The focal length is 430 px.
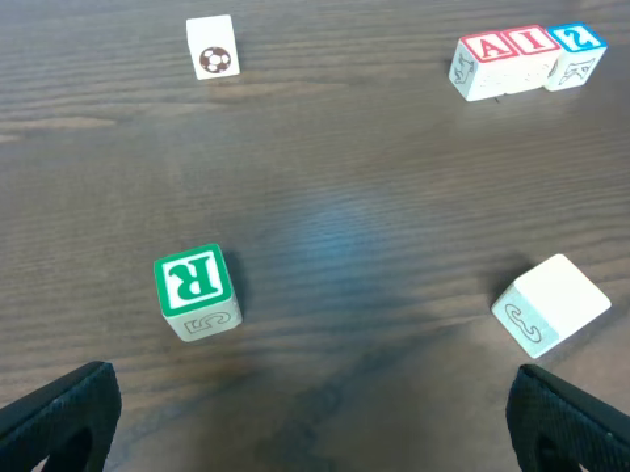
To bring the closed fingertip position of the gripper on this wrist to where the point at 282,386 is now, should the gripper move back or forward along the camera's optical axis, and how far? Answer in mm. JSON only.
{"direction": "forward", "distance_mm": 93}

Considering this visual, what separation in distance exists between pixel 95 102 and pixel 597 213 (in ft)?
1.07

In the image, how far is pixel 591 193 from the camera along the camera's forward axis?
24.8 cm

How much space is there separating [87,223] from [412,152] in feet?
0.64

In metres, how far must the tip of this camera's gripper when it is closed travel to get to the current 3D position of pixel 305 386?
0.10

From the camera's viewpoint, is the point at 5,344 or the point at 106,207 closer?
the point at 5,344

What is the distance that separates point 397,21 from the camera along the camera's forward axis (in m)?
0.35

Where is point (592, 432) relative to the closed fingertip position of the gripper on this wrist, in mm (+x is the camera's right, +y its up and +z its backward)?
(46, 2, 27)

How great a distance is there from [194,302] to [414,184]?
144 millimetres

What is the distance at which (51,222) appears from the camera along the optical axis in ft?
0.78

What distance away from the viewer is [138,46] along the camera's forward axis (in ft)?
1.07

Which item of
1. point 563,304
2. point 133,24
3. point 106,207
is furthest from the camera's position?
point 133,24

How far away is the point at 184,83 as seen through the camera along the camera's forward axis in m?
0.30

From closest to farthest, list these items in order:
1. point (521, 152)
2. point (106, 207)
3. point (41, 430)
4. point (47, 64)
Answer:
point (41, 430) → point (106, 207) → point (521, 152) → point (47, 64)

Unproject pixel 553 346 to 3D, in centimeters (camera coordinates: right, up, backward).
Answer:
(11.1, -5.2, -19.8)

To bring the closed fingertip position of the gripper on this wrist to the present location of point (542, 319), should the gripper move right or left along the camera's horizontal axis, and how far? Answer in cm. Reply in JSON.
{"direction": "right", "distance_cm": 9.6}

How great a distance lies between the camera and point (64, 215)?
23.9 centimetres

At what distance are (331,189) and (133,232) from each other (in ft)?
0.37

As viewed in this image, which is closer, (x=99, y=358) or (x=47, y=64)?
(x=99, y=358)

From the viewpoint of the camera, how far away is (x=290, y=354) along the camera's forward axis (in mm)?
196

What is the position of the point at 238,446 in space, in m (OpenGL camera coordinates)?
(-0.032, -0.087, -0.175)

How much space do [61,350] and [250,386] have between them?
0.09 metres

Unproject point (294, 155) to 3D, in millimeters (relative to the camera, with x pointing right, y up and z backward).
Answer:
(-13, 50, -264)

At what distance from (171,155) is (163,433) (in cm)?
16.1

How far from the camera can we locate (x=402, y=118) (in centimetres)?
28.2

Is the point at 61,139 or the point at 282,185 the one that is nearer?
the point at 282,185

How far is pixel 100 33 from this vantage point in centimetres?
33.7
